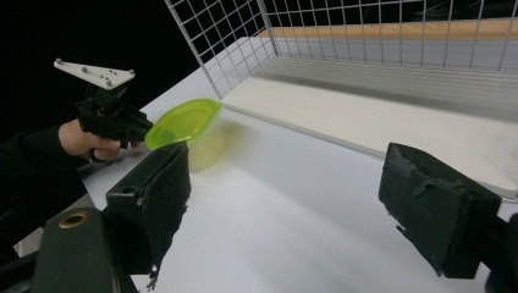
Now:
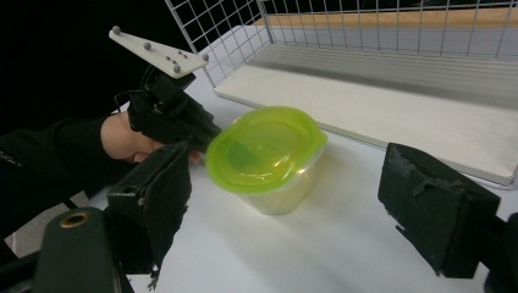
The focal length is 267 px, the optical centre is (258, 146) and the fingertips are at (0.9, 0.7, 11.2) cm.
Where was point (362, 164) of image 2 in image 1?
[363, 174]
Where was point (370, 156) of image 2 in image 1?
[371, 167]
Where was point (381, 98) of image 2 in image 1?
[385, 110]
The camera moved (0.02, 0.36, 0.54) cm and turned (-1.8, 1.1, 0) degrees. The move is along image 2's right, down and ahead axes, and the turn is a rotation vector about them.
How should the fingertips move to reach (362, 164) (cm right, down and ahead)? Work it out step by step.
In image 1: (363, 174)
Lens distortion: small
Corrected for the turn = (363, 174) rotated by (1.8, -1.1, 0) degrees = (357, 165)
Disparity in x = 357 - 362 = -5 px, too small to triangulate
Depth by eye ≈ 26.0 cm
Right of the camera = (x - centre x) · depth / focal length = (362 - 258) · 26.0 / 267 = 10.1 cm
Down from the camera = (y - centre y) · depth / focal length = (164 - 146) · 26.0 / 267 = 1.8 cm
From the fingertips = (right, down, depth) - fingertips = (10.1, 1.8, 26.0) - (0.9, 0.7, 11.2) = (9.2, 1.1, 14.8) cm
If I closed now, would that point be between the fingertips? no
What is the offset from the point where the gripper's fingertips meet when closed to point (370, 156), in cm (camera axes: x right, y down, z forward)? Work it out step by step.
In image 1: (371, 167)
Lens distortion: small
Corrected for the turn = (371, 167) rotated by (1.8, -1.1, 0) degrees = (365, 158)
Disparity in x = 365 - 370 = -5 px, too small to triangulate
Depth by eye ≈ 26.3 cm
Right of the camera = (x - centre x) · depth / focal length = (370 - 258) · 26.3 / 267 = 11.0 cm
Down from the camera = (y - centre y) · depth / focal length = (156 - 146) · 26.3 / 267 = 1.0 cm
From the fingertips = (right, down, depth) - fingertips = (11.0, 1.0, 26.3) - (0.9, 0.7, 11.2) = (10.1, 0.3, 15.1) cm
If I closed now, would that point be between the fingertips? no
